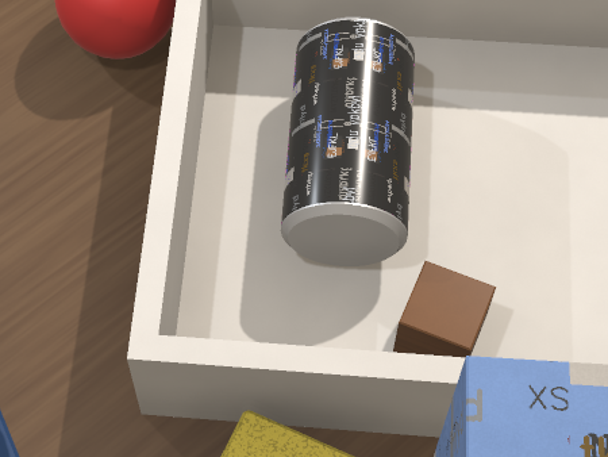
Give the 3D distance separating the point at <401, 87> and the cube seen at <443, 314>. 12.8 centimeters
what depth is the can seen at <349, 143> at 69.4 centimeters
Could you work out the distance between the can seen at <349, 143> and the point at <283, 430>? 15.0 centimeters
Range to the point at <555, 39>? 80.1 centimeters
